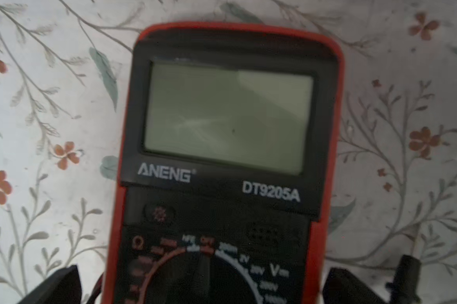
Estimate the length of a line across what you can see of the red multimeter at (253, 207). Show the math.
Real span: about 8.1 cm
Edge pixels: (117, 190), (328, 217)
Apparent span = sqrt((328 - 117)^2 + (217 - 190)^2) = 213 px
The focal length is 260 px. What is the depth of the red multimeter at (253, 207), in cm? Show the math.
Depth = focal length * real span / apparent span = 260 * 8.1 / 213 = 9.9 cm
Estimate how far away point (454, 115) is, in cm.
12.1
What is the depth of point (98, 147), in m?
0.141
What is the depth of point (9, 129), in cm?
14.8
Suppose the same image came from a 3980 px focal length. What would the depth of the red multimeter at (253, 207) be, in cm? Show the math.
Depth = focal length * real span / apparent span = 3980 * 8.1 / 213 = 151.4 cm
